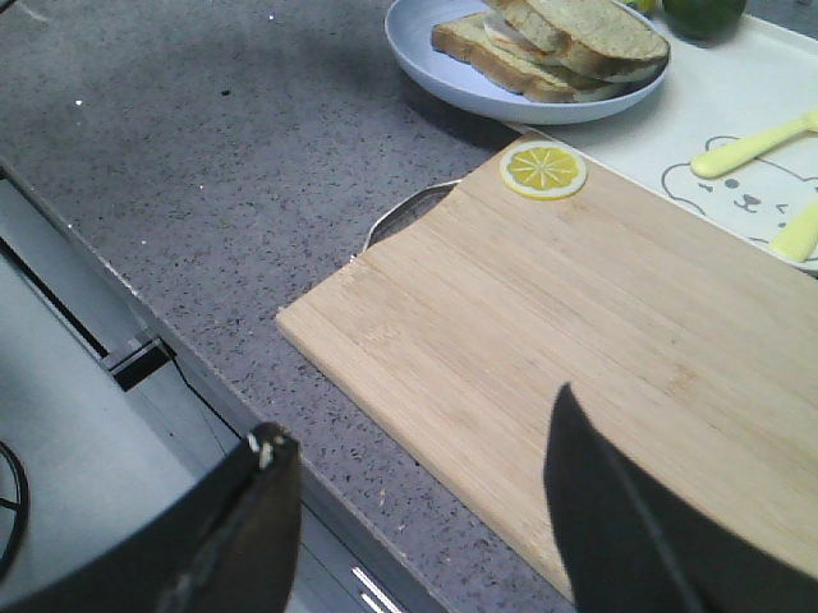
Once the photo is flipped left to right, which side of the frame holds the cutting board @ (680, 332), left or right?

left

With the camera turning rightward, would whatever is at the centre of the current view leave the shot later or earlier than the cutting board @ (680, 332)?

earlier

